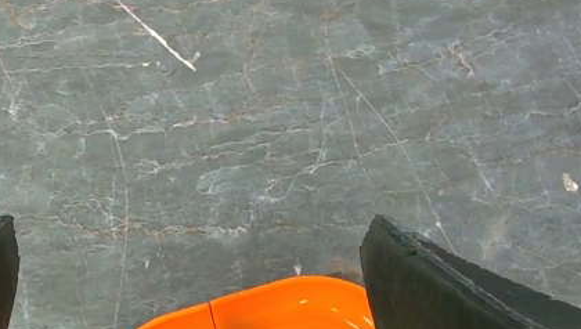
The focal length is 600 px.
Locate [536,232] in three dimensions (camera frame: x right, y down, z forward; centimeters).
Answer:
(11.6, 3.3, 31.0)

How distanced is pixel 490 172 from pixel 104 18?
225 mm

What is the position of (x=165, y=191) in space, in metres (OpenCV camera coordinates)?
(-0.064, 0.014, 0.298)

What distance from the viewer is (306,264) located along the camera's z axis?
0.958ft

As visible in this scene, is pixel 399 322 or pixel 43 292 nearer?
pixel 399 322

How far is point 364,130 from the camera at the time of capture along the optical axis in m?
0.322

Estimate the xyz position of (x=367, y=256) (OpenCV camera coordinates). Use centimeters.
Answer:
(1.8, 2.2, 14.9)

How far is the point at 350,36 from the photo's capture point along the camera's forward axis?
13.56 inches

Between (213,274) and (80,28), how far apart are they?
0.533 ft

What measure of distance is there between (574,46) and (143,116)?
24.0 centimetres

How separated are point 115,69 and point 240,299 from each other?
0.150 metres

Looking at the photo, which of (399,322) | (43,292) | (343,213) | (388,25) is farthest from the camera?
(388,25)

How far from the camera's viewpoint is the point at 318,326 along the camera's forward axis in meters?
0.252

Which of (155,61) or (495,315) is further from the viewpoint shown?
(155,61)

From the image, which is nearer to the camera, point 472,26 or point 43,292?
point 43,292

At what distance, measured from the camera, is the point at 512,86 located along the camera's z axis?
341 millimetres

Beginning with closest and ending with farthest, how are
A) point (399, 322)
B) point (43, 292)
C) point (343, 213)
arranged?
point (399, 322) → point (43, 292) → point (343, 213)

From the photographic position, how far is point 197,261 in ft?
0.939

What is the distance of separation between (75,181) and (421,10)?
0.216m

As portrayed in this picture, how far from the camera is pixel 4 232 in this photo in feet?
0.425

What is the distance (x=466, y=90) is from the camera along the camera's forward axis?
33.8 cm

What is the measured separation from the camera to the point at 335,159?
0.314 metres

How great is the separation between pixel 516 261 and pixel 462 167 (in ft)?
0.169
